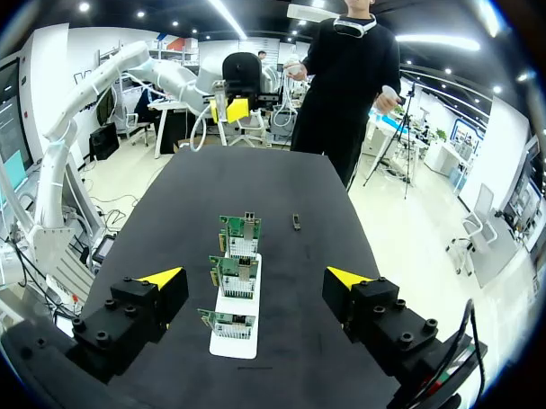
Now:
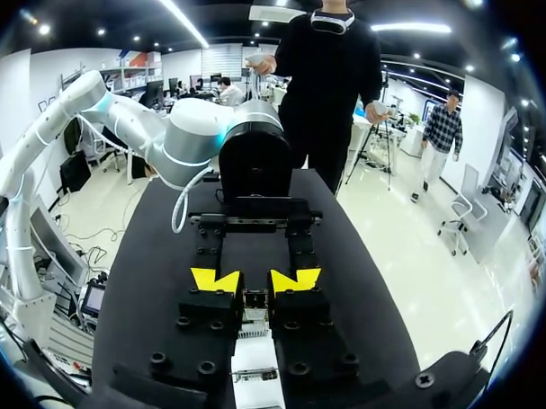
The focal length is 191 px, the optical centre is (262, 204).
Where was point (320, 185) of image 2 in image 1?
[327, 166]
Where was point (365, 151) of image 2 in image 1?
[387, 158]
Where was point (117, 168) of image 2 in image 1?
[146, 143]
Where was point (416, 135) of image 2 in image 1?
[440, 151]
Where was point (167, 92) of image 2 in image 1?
hidden
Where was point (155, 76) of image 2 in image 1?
[191, 61]
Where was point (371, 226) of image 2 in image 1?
[380, 228]
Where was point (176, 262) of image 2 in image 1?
[193, 205]
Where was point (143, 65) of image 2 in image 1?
[180, 49]
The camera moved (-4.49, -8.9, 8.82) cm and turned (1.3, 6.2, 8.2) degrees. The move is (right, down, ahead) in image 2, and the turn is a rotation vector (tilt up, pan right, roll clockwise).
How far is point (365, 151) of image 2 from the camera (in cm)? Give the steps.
In image 1: (387, 158)
Lens distortion: too large to triangulate
Estimated depth ≈ 301.0 cm
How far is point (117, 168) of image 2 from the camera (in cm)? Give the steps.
In image 1: (146, 143)
Lens distortion: too large to triangulate
Estimated depth ≈ 227.5 cm
